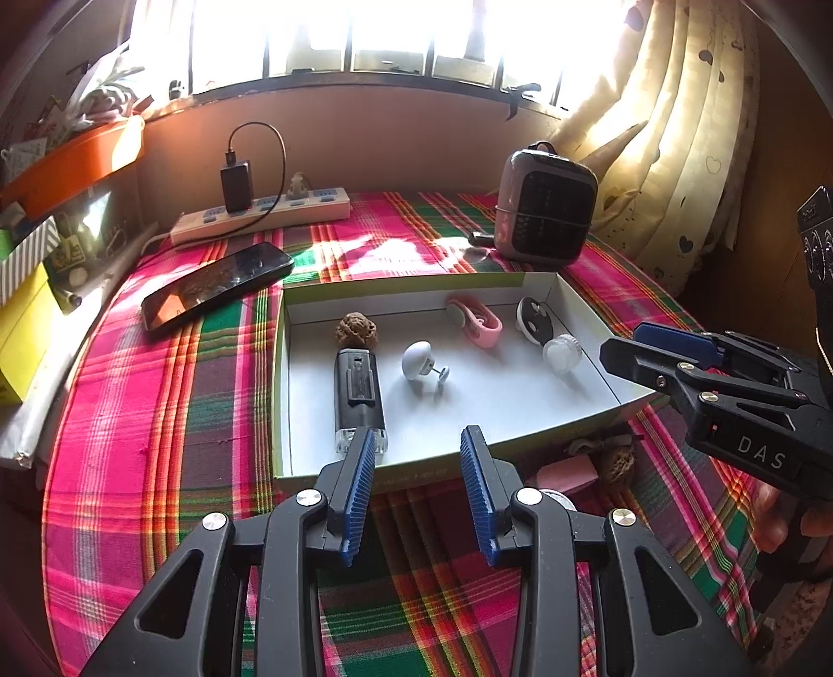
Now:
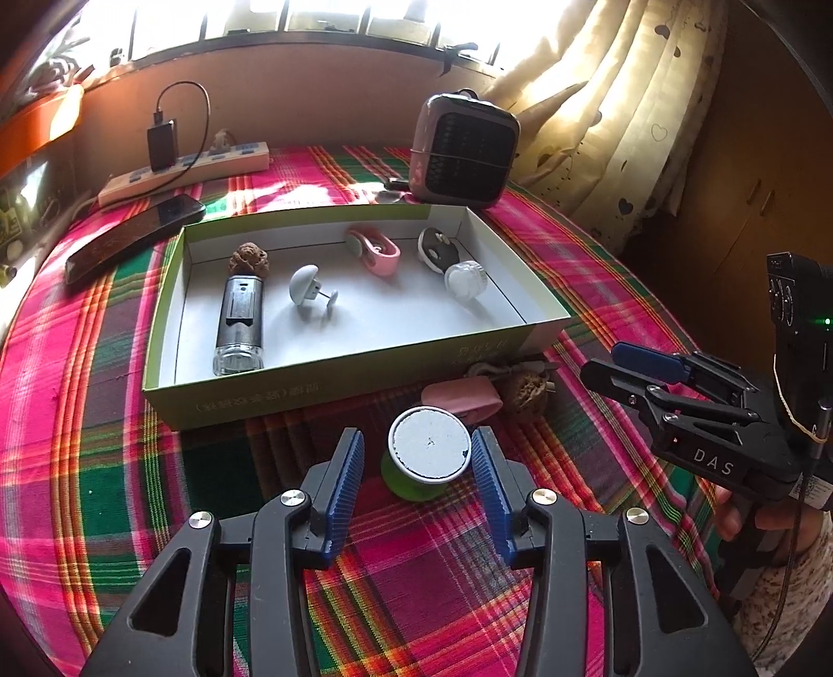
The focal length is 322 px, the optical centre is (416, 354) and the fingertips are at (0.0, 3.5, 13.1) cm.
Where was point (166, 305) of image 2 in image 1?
[278, 378]
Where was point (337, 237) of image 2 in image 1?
[437, 304]
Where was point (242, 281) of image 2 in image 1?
[355, 356]
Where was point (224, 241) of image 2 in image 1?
[325, 305]
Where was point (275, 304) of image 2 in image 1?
[387, 378]
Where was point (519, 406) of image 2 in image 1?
[612, 480]
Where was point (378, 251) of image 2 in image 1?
[482, 323]
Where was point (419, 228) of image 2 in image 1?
[515, 297]
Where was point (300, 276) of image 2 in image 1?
[415, 354]
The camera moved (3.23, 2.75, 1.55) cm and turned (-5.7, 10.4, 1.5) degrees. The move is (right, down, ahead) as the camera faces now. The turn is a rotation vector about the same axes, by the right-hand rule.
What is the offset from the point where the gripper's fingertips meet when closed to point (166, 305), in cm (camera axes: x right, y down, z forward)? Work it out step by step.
In image 1: (278, 378)
Lens distortion: too large to triangulate
Estimated depth ≈ 13.7 cm
Right of the camera ≈ -13.9 cm
Down from the camera ≈ -2.7 cm
From the fingertips = (right, down, depth) - fingertips = (-13.9, -2.7, 13.7) - (0.0, 3.5, 13.1) = (-13.9, -6.2, 0.6) cm
Is that point where the fingertips would close? no
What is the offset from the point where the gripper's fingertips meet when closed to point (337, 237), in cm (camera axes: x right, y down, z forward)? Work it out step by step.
In image 1: (437, 304)
Lens distortion: too large to triangulate
Estimated depth ≈ 24.0 cm
Right of the camera ≈ -6.3 cm
Down from the camera ≈ -9.4 cm
From the fingertips = (right, down, depth) - fingertips = (-6.3, -9.4, 24.0) - (0.0, 3.5, 13.1) = (-6.3, -12.9, 10.9) cm
Is that point where the fingertips would close? no
